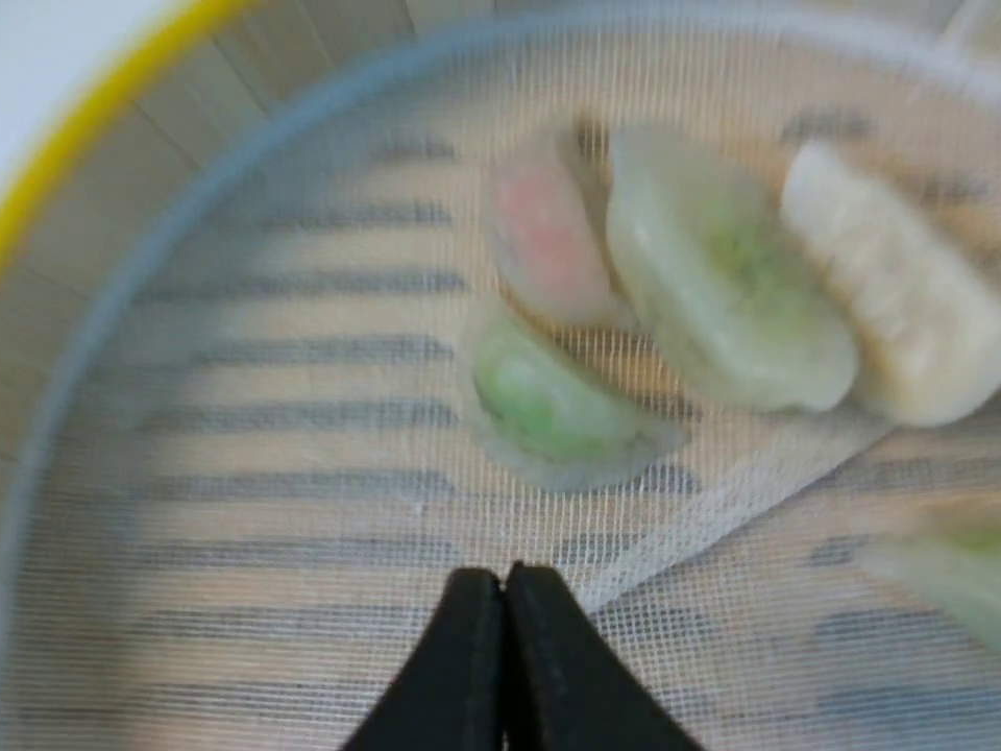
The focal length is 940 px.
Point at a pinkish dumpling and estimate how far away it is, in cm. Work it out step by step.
Position in the image: (541, 189)
Opposite edges: (527, 141), (571, 325)
Apparent size = √((571 - 527)² + (325 - 141)²) = 189 px
Actual size ≈ 3.6 cm
Distance = focal length × actual size / apparent size = 940 × 3.6 / 189 = 17.9 cm
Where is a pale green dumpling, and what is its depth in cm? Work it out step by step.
Position in the image: (740, 316)
Opposite edges: (622, 130), (798, 407)
Apparent size = √((798 - 622)² + (407 - 130)²) = 328 px
Actual size ≈ 5.9 cm
Distance = focal length × actual size / apparent size = 940 × 5.9 / 328 = 16.9 cm
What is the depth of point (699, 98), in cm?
17.0
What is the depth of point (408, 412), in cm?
17.8
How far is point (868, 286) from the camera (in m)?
0.157
